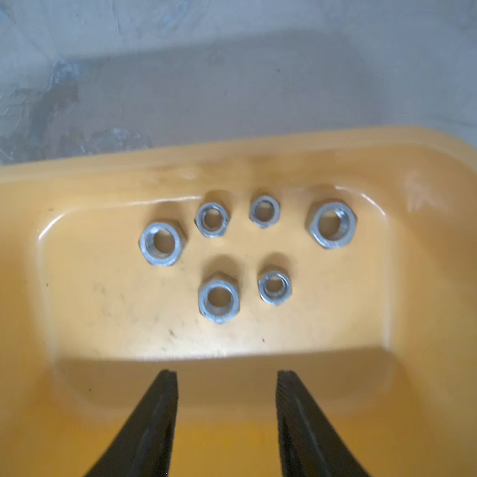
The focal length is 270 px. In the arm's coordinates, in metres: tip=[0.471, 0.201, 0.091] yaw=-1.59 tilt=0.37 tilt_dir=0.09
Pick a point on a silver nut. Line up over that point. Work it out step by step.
Silver nut: at (219, 312)
Where the gripper would land: (232, 319)
Error right in the image ≈ -0.008 m
Error up in the image ≈ 0.003 m
Image right, in the arm's axes = (cos(yaw), sin(yaw)) = (cos(-1.59), sin(-1.59)) = (-0.019, -1.000)
Image up, in the arm's axes = (-sin(yaw), cos(yaw)) = (1.000, -0.019)
Move = error right × image right + error up × image up = -0.008 × (-0.019, -1.000) + 0.003 × (1.000, -0.019) = (0.003, 0.008) m
New position = tip + move = (0.471, 0.201) + (0.003, 0.008) = (0.474, 0.209) m
Length of the move = √(0.003² + 0.008²) = 0.009 m
Lined up before the move (within 0.02 m)? 0.009 < 0.02, so yes
